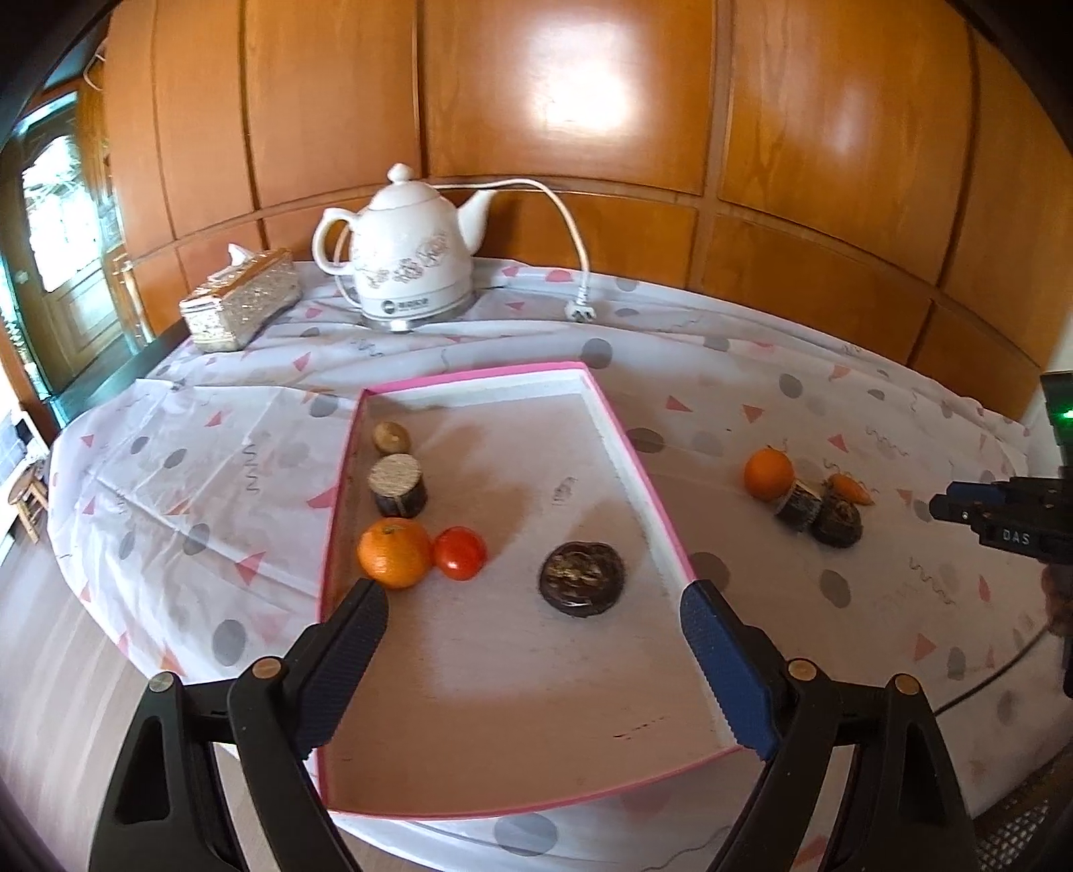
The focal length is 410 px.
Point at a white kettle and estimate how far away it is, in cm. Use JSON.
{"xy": [411, 243], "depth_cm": 38.9}
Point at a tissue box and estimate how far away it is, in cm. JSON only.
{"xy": [225, 313], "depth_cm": 41.6}
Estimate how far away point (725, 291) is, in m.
0.48
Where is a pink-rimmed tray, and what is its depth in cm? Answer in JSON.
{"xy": [489, 703], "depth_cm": 17.6}
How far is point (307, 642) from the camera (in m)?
0.08
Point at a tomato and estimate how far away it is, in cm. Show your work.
Pixel: (460, 552)
Edge pixels: (440, 533), (478, 571)
Size in the image = √((478 − 440)² + (571 − 533)²) = 54 px
True size ≈ 2.9 cm
Depth = focal length × true size / size in the image = 410 × 2.9 / 54 = 22.0 cm
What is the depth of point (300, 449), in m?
0.31
